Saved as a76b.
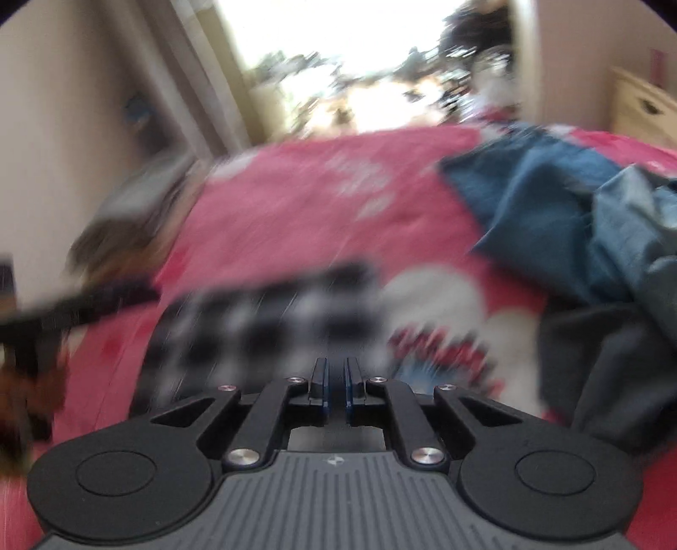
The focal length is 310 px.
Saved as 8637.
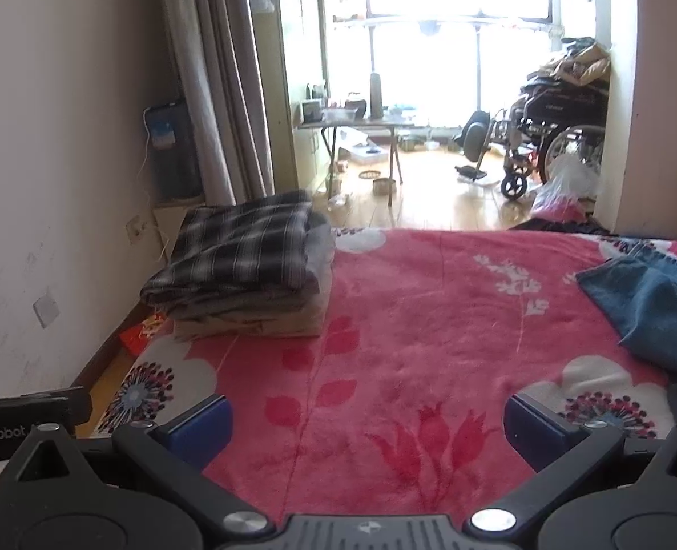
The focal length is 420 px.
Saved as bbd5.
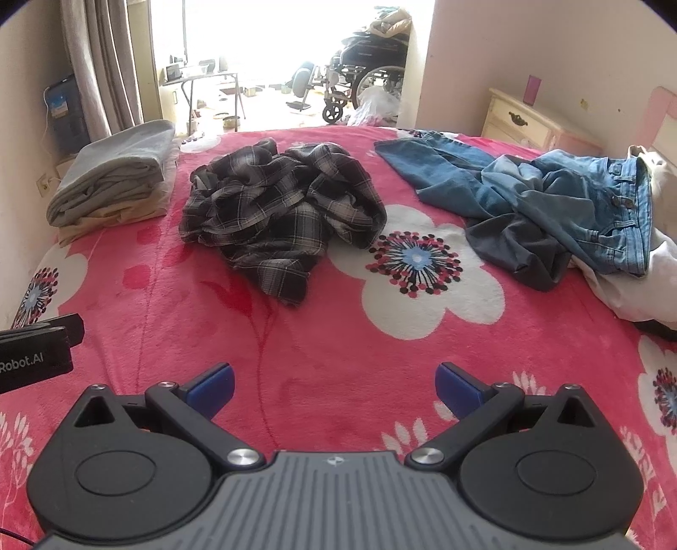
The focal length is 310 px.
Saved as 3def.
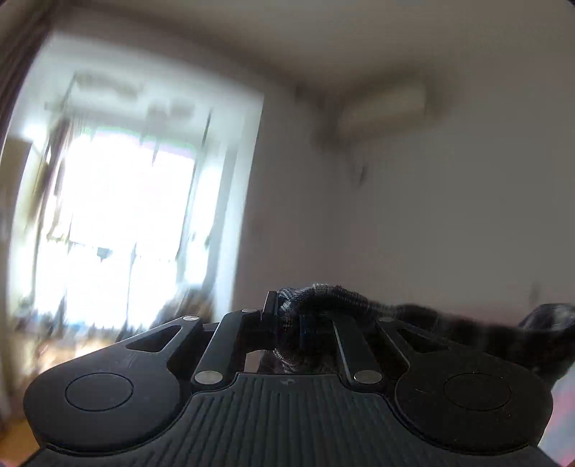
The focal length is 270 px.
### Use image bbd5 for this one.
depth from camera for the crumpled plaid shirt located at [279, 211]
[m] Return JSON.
{"estimate_m": 0.374}

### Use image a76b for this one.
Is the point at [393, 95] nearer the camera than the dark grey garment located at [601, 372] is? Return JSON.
{"estimate": false}

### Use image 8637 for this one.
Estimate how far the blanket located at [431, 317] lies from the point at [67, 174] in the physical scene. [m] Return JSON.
{"estimate_m": 1.157}

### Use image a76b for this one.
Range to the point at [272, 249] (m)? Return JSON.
{"estimate_m": 0.368}

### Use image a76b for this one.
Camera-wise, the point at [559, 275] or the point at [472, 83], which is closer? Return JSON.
{"estimate": "point at [559, 275]"}

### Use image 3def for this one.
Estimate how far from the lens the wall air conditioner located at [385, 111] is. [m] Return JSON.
{"estimate_m": 1.670}

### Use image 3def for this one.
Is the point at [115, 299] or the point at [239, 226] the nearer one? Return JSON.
{"estimate": "point at [239, 226]"}

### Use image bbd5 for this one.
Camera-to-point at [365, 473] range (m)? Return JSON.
{"estimate_m": 0.053}

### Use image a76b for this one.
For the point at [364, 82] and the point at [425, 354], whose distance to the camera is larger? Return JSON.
{"estimate": "point at [364, 82]"}

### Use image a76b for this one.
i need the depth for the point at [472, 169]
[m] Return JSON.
{"estimate_m": 0.362}

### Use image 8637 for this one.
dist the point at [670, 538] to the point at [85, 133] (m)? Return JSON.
{"estimate_m": 1.498}

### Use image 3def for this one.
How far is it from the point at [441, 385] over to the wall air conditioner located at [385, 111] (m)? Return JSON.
{"estimate_m": 1.962}

